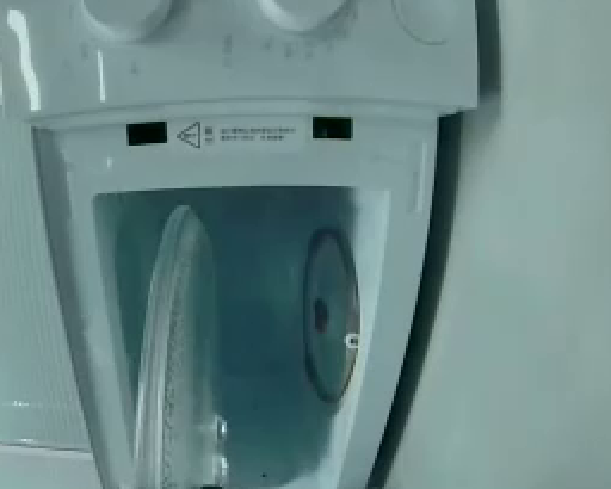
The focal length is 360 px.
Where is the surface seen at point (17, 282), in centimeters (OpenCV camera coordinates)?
(-78.9, 8.0, 78.9)

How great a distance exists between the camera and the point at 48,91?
0.496 ft

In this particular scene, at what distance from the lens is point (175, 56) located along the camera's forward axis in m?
0.157

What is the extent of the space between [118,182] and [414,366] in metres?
0.243

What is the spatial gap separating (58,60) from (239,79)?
91 millimetres

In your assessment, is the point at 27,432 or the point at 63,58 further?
the point at 27,432

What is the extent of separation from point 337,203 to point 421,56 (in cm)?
15.8

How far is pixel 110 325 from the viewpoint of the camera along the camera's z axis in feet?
0.675

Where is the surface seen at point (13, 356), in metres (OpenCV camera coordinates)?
(-0.860, 0.317, 0.801)

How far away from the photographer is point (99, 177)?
0.185 meters

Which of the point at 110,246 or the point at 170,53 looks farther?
the point at 110,246

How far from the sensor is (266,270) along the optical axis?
0.489m

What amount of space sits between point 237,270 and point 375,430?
29.2 centimetres

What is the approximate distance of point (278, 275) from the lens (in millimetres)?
490

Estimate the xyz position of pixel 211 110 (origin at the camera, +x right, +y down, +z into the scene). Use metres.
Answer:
(-0.047, -0.073, 0.189)

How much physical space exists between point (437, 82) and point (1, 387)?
1282 mm

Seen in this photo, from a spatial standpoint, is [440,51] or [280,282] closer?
[440,51]

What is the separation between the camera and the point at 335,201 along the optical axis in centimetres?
32.7

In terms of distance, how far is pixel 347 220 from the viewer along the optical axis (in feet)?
0.989

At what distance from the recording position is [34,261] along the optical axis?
797mm

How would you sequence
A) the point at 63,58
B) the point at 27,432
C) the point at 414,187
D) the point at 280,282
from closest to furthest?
the point at 63,58
the point at 414,187
the point at 280,282
the point at 27,432

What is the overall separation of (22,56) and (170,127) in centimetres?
8.7

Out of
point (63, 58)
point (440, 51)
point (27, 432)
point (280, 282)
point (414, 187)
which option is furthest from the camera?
point (27, 432)
